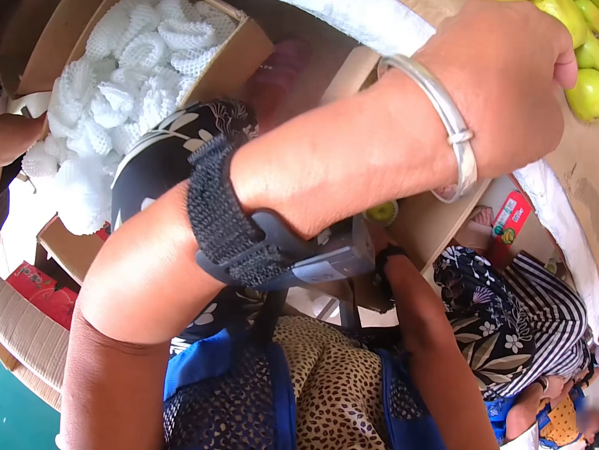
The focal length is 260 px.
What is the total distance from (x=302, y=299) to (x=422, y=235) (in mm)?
433

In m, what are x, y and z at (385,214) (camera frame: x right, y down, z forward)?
(0.197, -0.025, 0.579)

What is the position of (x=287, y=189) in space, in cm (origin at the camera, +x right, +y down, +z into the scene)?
(-0.3, -1.0, 7.2)

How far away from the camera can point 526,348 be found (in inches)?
9.34

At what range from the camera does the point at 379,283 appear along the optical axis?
47.3 centimetres

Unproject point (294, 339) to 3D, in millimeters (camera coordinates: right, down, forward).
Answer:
(-8, 138, 298)

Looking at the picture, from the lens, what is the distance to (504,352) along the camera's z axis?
0.824 ft

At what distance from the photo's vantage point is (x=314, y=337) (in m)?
0.308

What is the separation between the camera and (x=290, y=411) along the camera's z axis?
6.00 inches

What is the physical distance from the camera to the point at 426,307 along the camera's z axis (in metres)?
0.302

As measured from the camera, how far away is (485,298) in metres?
0.330

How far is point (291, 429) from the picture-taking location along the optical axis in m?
0.143

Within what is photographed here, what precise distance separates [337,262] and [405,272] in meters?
0.291

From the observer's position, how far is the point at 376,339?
36.8 cm
